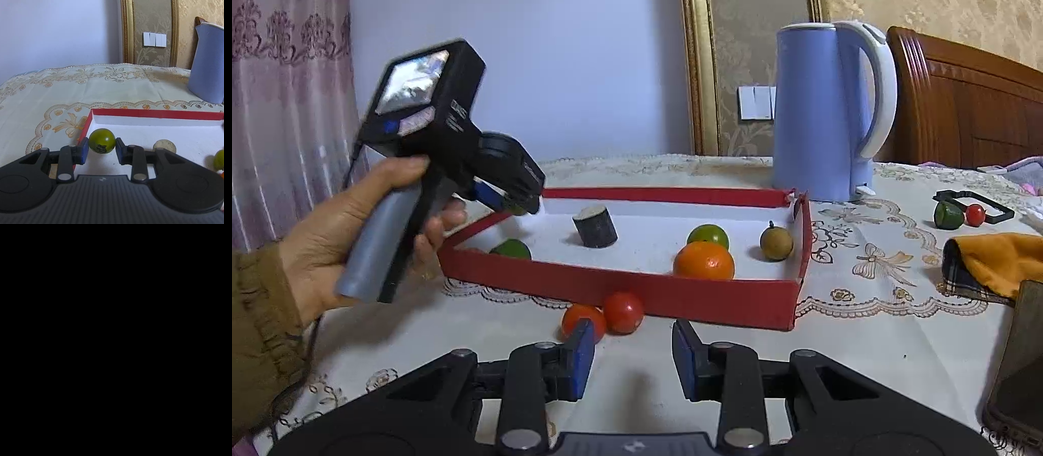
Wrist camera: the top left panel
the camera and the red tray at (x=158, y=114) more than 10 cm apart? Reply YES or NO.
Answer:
YES
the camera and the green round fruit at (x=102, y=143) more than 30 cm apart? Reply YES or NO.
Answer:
NO
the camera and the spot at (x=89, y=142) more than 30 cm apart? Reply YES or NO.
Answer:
NO
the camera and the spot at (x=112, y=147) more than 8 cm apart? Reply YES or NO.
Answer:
YES
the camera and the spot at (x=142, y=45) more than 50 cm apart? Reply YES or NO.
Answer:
YES
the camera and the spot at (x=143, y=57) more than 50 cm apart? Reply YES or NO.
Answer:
YES
